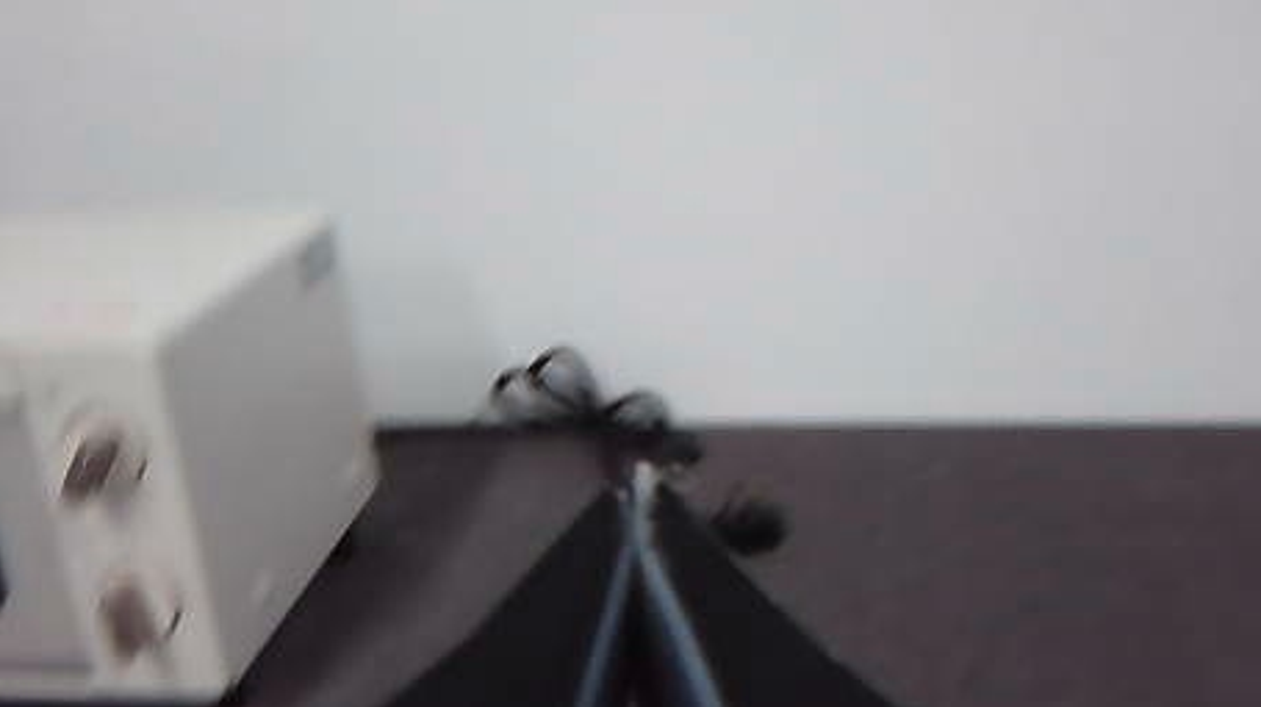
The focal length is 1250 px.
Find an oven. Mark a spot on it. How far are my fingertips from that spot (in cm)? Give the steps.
Where the fingertips would meet: at (638, 516), depth ≈ 13.4 cm
Oven: at (40, 450), depth ≈ 53.3 cm
Forward = object depth − fingertip depth = 53.3 − 13.4 = 39.9 cm
Right of the fingertips ≈ -25.4 cm
Down from the fingertips ≈ 4.8 cm
Straight-line distance = √(forward² + right² + down²) = √(39.9² + (-25.4)² + 4.8²) = 47.5 cm
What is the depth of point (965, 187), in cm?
80.1
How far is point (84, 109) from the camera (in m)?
0.862
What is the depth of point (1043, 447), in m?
0.808
